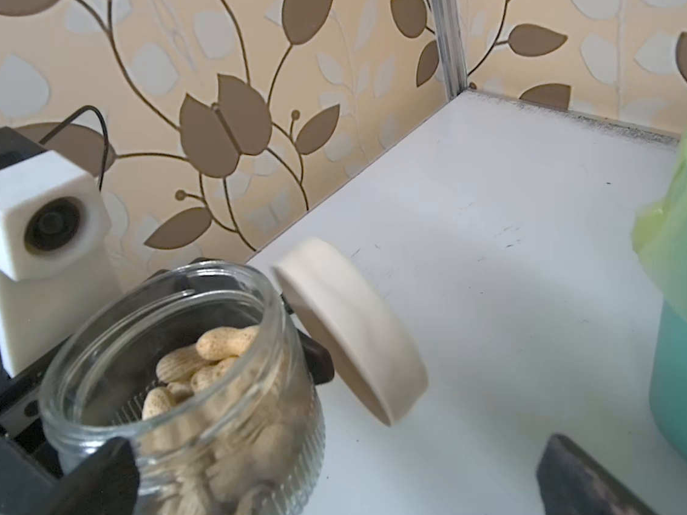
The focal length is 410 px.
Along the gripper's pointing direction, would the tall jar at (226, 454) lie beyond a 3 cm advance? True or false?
False
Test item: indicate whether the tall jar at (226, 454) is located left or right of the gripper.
Left
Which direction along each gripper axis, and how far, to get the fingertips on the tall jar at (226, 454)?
Left 3.1 cm; down 2.0 cm; forward 1.6 cm
